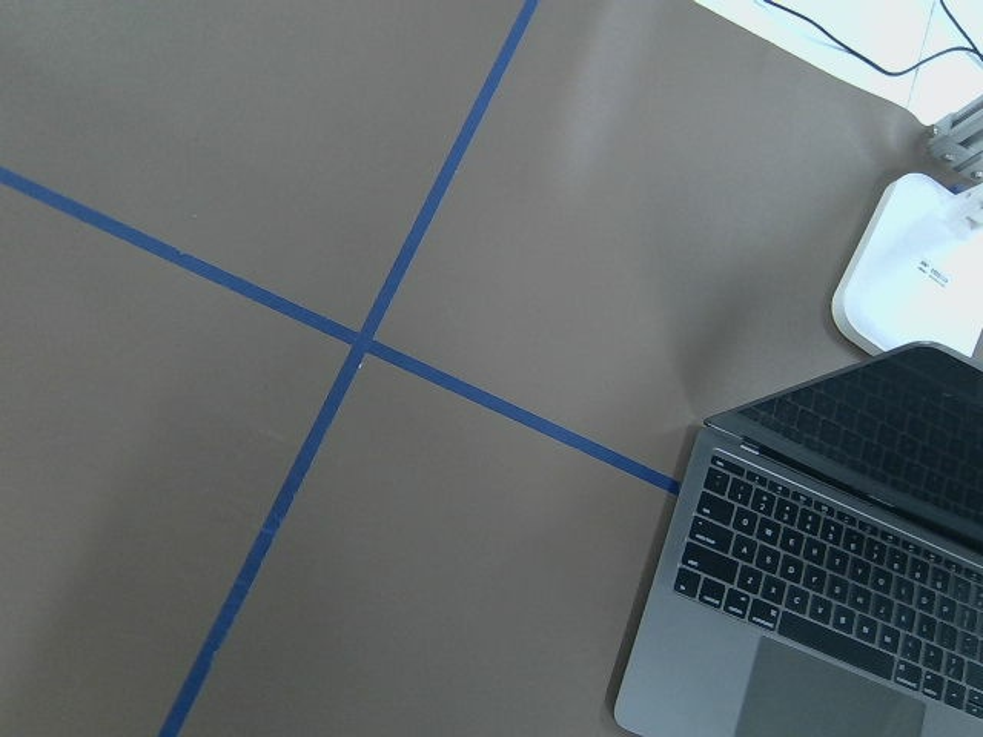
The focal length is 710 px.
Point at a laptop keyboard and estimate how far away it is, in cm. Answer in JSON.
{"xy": [779, 559], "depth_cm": 50.9}
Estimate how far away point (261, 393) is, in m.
0.47
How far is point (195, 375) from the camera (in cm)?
46.4
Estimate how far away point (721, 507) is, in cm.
50.9
